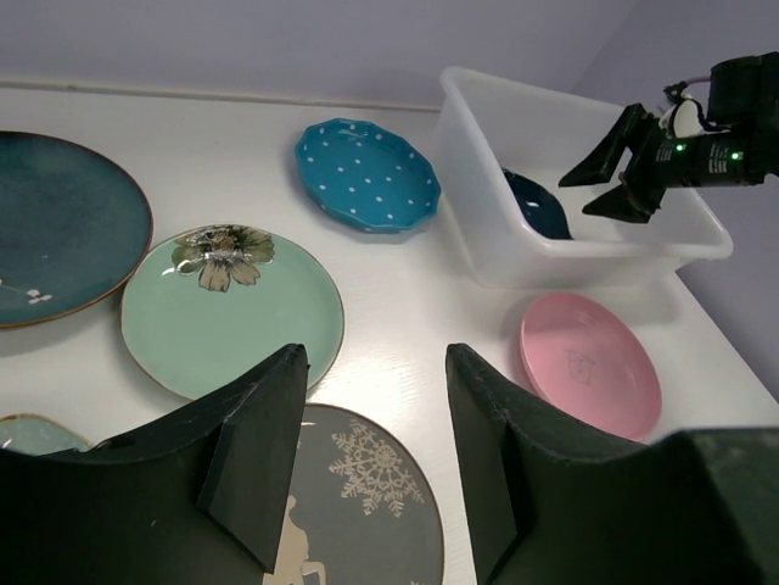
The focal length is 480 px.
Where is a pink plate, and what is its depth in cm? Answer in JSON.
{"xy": [588, 366], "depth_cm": 59.2}
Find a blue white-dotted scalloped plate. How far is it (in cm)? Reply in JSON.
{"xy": [371, 182], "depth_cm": 63.0}
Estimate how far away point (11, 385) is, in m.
0.353
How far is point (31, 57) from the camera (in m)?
0.521
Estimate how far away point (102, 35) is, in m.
0.531
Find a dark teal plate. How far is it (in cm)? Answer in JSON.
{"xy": [74, 212], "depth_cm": 43.6}
